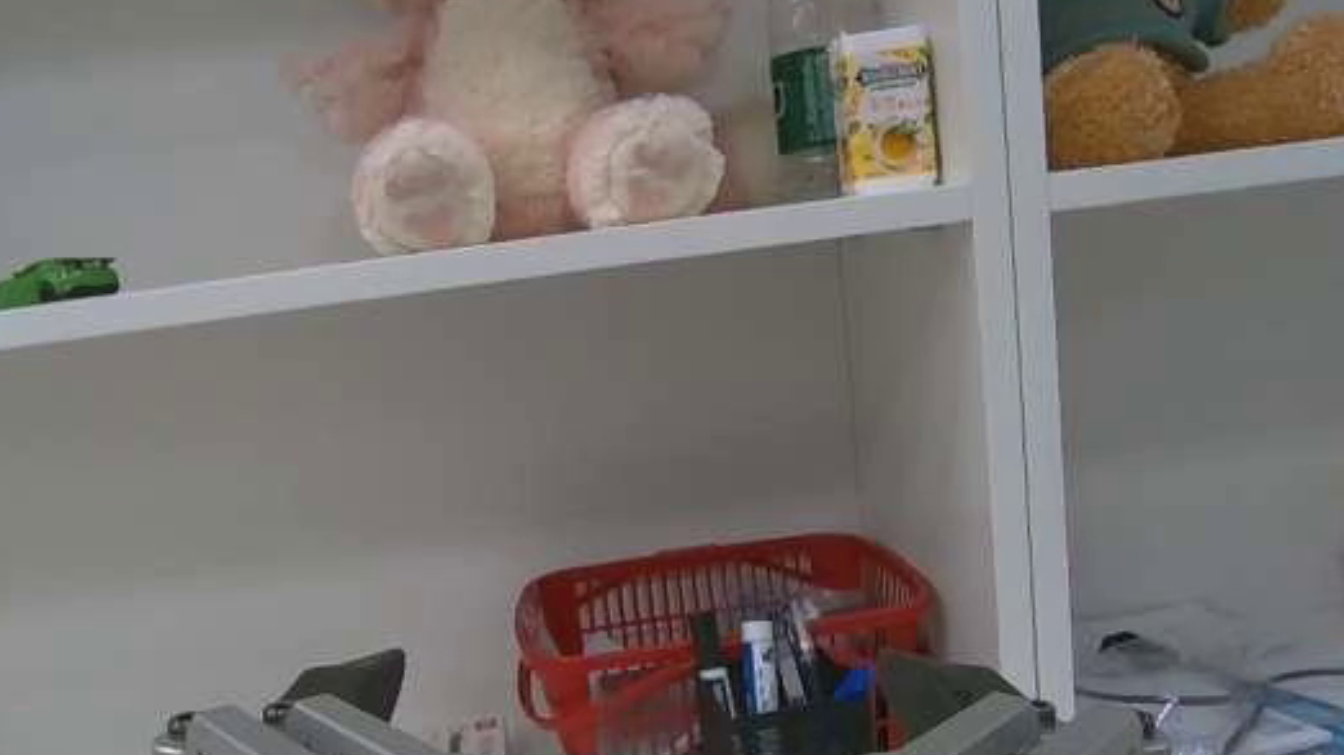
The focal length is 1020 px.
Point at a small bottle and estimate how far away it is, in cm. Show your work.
Location: (807, 24)
Opposite edges: (771, 36), (835, 36)
Apparent span = 835 - 771 = 64 px
Real span ≈ 3.6 cm
Depth = focal length × real span / apparent span = 1020 × 3.6 / 64 = 57.4 cm
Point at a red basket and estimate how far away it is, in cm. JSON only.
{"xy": [624, 699], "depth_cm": 56.7}
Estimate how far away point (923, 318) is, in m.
0.569
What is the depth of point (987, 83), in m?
0.471
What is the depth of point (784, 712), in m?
0.489
